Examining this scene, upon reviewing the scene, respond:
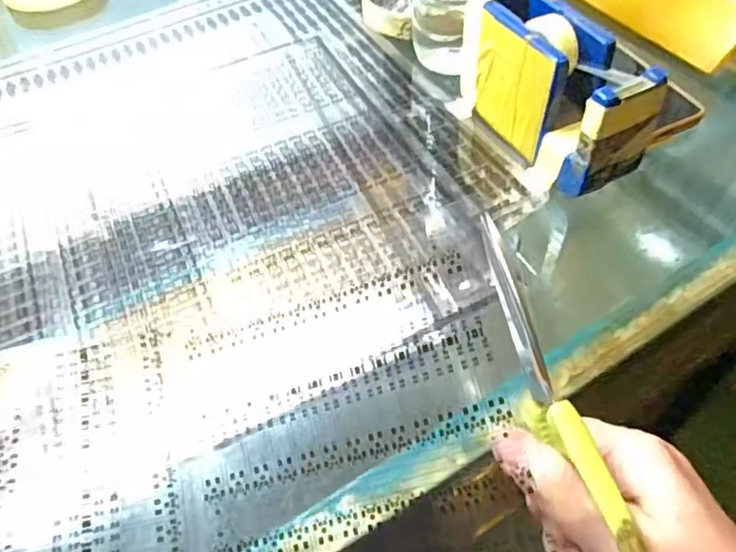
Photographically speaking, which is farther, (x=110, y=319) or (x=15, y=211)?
(x=15, y=211)

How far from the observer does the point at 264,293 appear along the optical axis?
0.341m

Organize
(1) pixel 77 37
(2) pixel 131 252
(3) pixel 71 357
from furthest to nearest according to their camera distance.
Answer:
(1) pixel 77 37 > (2) pixel 131 252 > (3) pixel 71 357

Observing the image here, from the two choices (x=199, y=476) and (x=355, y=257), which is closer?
(x=199, y=476)

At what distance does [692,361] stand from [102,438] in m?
0.746

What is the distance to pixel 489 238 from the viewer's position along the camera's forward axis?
356mm

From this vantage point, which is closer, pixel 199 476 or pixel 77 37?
pixel 199 476

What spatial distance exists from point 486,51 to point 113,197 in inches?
10.36

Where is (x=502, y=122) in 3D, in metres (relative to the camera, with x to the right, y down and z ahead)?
(0.091, -0.105, 0.404)

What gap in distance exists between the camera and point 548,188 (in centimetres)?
38.1

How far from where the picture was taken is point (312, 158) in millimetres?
408

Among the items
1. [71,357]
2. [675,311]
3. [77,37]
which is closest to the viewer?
[71,357]

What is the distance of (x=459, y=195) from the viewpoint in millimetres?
380

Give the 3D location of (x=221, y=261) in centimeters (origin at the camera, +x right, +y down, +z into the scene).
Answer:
(-8.7, -0.9, 35.8)

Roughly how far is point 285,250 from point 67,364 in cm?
12.9

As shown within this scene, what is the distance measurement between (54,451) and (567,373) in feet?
0.808

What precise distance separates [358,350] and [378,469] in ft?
0.192

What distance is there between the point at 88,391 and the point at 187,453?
5.8cm

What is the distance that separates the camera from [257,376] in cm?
30.2

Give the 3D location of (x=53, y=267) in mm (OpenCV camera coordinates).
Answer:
(-187, -5, 359)

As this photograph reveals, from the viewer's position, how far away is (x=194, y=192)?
1.286 feet

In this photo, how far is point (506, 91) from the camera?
0.385 meters

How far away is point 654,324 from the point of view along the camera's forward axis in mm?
325
